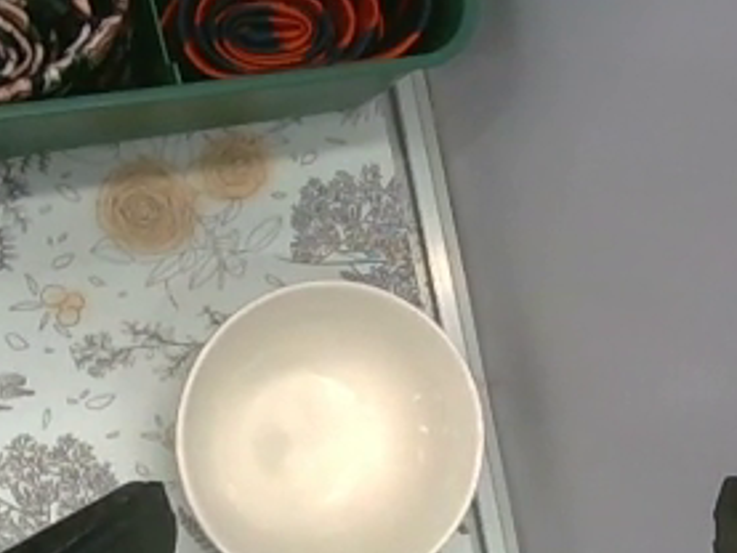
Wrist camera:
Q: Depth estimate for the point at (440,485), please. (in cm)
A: 41
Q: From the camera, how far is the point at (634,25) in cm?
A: 37
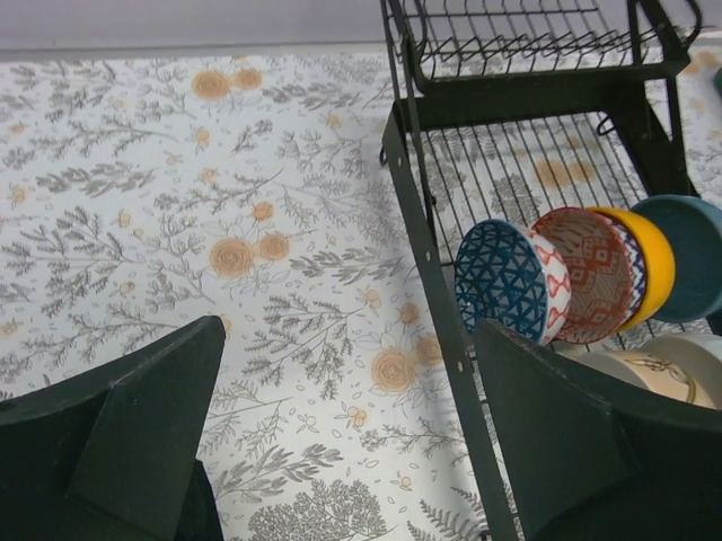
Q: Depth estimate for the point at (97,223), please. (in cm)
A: 41
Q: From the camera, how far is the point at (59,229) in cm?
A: 40
